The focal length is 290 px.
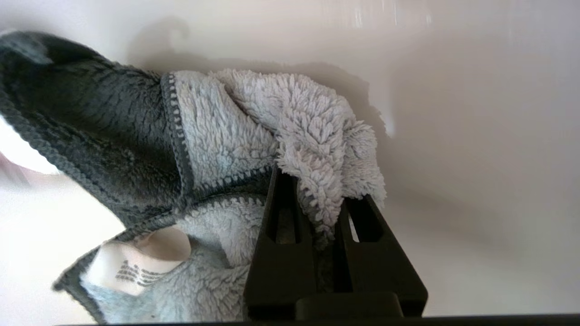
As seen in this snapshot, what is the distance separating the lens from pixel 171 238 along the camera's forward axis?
11.9 cm

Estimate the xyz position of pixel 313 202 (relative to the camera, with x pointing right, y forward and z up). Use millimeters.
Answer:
(7, 94, -13)

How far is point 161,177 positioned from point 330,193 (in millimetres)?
73

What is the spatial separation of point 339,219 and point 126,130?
0.09 m

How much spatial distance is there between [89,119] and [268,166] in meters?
0.08

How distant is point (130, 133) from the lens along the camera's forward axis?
0.12 metres

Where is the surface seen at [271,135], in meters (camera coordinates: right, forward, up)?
(-0.008, 0.114, 0.011)

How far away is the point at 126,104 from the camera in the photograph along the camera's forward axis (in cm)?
11.6

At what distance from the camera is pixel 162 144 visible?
0.12 metres

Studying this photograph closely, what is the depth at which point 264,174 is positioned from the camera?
116 millimetres

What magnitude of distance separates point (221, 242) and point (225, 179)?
2.5 centimetres

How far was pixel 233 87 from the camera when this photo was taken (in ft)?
0.36

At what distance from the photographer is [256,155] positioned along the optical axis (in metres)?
0.11

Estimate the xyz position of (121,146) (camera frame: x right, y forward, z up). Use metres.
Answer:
(-0.071, 0.122, 0.007)

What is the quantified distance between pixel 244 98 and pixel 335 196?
50mm

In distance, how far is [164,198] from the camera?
122mm

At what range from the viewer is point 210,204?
0.378ft
